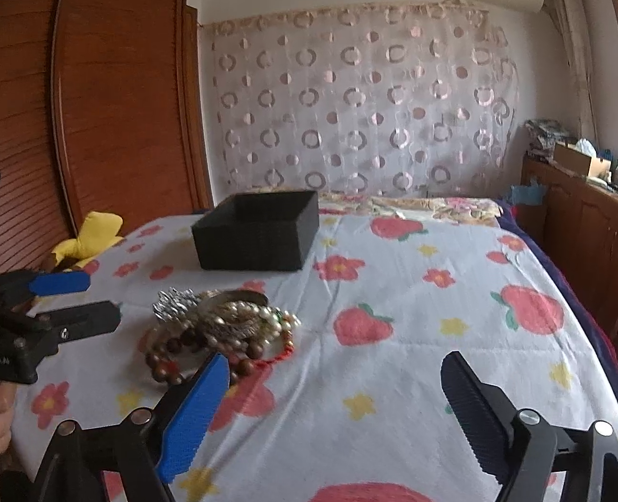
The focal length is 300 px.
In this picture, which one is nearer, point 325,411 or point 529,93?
point 325,411

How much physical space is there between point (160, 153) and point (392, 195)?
1616mm

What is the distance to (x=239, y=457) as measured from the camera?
5.36 inches

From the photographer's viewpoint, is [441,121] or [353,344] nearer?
[353,344]

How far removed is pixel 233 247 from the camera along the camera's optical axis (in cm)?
31.9

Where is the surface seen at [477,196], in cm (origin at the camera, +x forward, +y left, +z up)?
(191.7, -123.9, 43.3)

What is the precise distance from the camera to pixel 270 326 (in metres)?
0.211

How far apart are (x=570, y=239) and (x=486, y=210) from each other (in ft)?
2.136

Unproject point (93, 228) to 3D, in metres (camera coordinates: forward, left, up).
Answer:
(0.635, 0.579, 0.073)

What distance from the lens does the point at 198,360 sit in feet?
0.683

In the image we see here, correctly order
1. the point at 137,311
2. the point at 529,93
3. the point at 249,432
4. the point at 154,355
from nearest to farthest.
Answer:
1. the point at 249,432
2. the point at 154,355
3. the point at 137,311
4. the point at 529,93

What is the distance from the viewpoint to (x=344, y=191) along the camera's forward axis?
2.210 meters

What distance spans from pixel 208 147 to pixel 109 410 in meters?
2.447

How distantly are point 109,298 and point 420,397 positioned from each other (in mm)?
355

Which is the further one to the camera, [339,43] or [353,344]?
[339,43]

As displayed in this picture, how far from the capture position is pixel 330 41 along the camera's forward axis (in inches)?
67.89

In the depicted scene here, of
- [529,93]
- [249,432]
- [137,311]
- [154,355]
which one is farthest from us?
[529,93]

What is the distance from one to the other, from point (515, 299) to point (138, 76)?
137.6 cm

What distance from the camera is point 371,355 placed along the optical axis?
0.202 meters

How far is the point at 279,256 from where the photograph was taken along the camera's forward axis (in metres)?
0.313

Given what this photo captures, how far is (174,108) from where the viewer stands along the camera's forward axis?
1176mm

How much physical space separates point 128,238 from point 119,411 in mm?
414

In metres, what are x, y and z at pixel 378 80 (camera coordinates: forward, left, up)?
(1.782, -0.453, 1.207)
